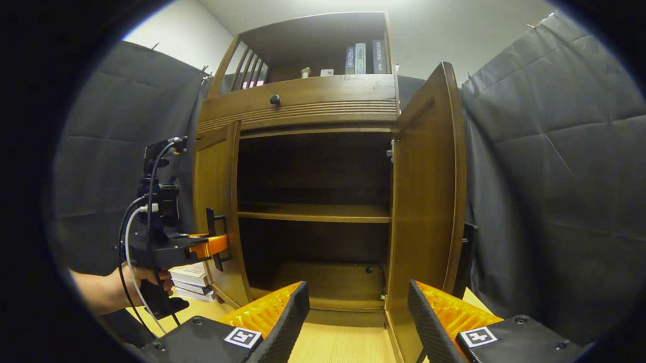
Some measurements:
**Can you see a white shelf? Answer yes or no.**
no

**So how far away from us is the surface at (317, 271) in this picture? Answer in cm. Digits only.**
73.3

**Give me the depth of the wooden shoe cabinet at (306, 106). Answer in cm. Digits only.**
47.0

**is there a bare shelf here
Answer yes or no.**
yes

